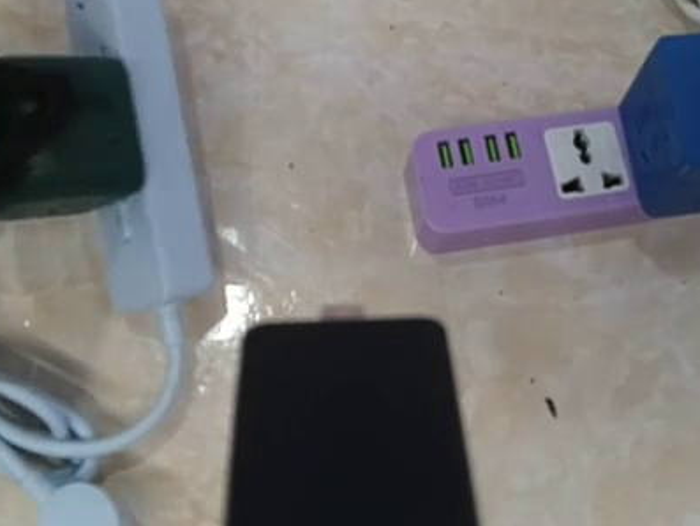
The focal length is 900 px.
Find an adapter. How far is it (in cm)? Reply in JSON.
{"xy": [542, 177], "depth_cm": 39.2}
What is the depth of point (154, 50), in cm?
38.1
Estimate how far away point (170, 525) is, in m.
0.36
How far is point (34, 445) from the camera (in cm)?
34.8
